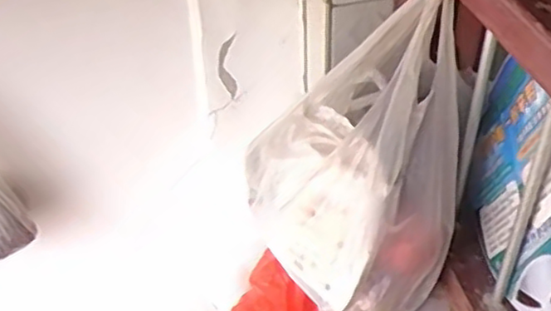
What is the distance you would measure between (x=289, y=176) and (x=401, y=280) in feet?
0.52

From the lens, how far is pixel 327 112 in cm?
69.6

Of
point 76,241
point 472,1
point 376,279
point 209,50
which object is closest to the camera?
point 472,1

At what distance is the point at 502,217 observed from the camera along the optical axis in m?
0.72

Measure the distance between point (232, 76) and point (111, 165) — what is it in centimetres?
23.9

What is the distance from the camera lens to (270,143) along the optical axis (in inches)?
29.12

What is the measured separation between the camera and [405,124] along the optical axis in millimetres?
646

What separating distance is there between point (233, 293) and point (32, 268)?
348 millimetres

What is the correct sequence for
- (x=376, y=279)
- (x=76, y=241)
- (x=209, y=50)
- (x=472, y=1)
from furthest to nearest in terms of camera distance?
(x=76, y=241)
(x=209, y=50)
(x=376, y=279)
(x=472, y=1)

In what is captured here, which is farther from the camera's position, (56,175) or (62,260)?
(62,260)

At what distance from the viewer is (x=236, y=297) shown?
121.3 cm

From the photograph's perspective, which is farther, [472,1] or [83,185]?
[83,185]

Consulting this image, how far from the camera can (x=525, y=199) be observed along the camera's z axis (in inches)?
25.14

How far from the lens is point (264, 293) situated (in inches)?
45.94

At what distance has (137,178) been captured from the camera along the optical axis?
1.05 m

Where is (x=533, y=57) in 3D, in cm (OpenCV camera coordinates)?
(20.8, -7.9, 52.4)

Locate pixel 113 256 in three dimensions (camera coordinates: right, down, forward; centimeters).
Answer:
(-27.7, 17.2, 114.3)

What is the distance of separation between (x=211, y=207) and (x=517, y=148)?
1.891 feet

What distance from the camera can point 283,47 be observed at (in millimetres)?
924

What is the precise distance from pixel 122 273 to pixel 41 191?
222 millimetres

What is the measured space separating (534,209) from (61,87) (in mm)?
589

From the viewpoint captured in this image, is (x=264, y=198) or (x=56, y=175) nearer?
(x=264, y=198)

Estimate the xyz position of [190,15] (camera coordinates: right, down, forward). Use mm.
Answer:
(-113, -186, 875)
